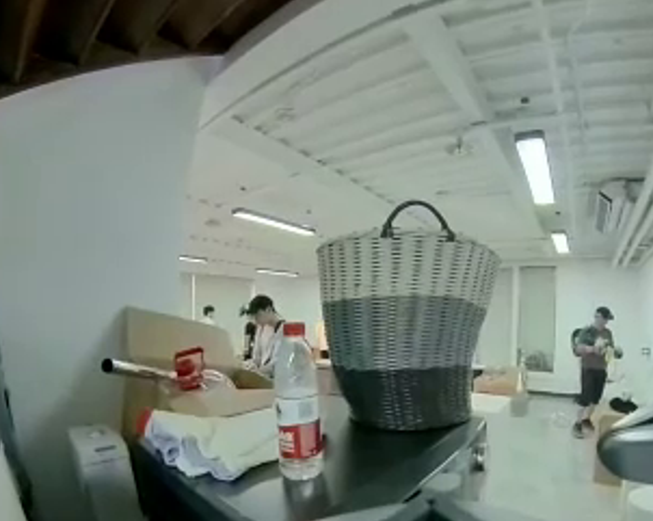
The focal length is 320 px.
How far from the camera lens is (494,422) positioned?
2.461m

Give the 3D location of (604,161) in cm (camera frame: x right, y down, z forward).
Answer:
(227.7, -101.2, 218.1)

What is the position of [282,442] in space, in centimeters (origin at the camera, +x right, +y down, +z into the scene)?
(-7.3, 24.8, 41.8)

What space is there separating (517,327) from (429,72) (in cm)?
336.8

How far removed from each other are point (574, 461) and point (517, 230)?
295.7cm

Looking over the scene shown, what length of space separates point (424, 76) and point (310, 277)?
10.396 ft

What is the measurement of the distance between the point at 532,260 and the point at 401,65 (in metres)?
3.213

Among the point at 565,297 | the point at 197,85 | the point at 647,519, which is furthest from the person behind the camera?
the point at 565,297

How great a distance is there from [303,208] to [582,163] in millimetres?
3270

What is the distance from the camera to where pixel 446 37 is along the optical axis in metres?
1.529

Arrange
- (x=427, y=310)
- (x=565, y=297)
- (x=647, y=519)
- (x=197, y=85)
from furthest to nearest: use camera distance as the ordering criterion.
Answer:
(x=565, y=297), (x=197, y=85), (x=647, y=519), (x=427, y=310)

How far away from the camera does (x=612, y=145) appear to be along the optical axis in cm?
196.1

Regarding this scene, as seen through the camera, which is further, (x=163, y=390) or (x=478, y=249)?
(x=163, y=390)

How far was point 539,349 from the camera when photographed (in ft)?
11.555

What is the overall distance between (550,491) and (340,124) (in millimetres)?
3320

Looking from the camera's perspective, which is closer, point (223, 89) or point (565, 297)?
point (223, 89)

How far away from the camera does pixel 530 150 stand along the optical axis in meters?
1.829

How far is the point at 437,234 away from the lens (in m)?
0.612

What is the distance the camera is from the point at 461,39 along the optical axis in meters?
1.592

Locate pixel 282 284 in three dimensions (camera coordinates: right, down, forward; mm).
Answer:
(-657, 341, 4957)

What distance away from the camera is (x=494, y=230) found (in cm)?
395.6

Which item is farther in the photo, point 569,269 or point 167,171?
point 569,269

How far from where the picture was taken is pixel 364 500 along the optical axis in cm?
33.8
